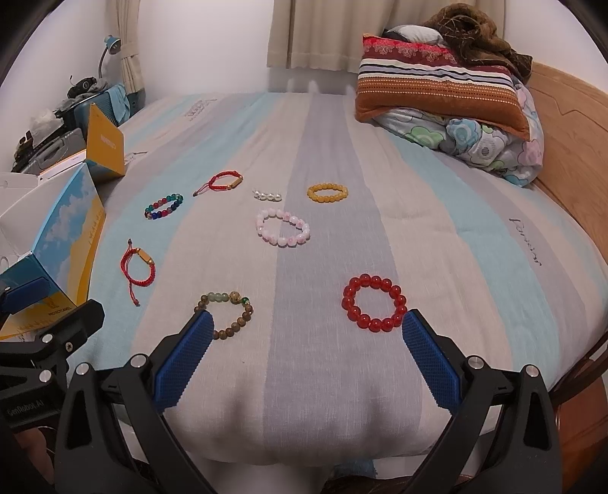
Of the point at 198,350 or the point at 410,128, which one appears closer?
the point at 198,350

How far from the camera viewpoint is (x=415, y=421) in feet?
0.508

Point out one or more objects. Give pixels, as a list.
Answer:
- red bead bracelet [373, 302]
- wooden headboard [566, 152]
- pink bead bracelet [283, 227]
- yellow bead bracelet [328, 192]

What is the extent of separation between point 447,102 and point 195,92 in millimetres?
1269

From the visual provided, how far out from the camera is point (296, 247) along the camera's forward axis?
0.297 meters

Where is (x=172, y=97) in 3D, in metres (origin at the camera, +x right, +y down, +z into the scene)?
(-0.794, -0.868, 0.972)

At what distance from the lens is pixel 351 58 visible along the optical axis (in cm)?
86.6

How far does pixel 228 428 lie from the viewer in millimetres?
145

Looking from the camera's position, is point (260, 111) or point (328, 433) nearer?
point (328, 433)

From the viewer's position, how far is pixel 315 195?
0.377 metres

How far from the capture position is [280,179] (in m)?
0.423

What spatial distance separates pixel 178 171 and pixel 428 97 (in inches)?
30.87

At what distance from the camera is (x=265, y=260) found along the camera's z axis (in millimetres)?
278

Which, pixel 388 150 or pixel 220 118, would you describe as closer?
pixel 388 150

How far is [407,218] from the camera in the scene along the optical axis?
36.2cm

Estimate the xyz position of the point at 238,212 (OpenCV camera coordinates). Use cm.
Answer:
(-10.8, -5.2, 33.9)

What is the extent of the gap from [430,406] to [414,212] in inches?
12.08

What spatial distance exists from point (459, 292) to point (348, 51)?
3.833ft
